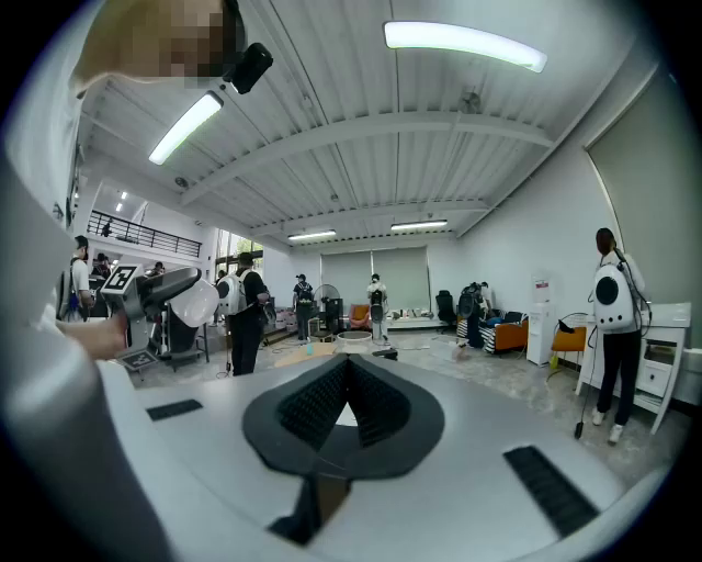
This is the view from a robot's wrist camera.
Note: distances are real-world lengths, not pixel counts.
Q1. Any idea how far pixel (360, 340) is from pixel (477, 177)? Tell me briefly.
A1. That's roughly 3.3m.

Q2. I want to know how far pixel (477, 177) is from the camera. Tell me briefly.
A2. Looks like 2.0m.

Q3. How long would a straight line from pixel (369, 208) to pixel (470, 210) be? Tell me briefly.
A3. Roughly 2.0m.

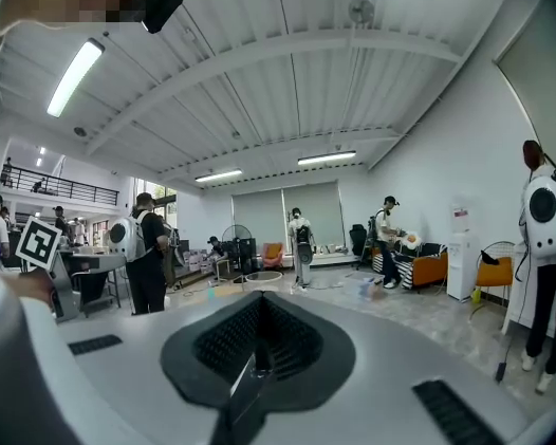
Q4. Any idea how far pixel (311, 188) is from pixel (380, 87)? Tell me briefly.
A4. That's roughly 3.3m.

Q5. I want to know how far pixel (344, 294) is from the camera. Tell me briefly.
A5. Looks like 2.5m.

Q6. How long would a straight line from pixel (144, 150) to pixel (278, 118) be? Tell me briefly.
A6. Roughly 2.6m.

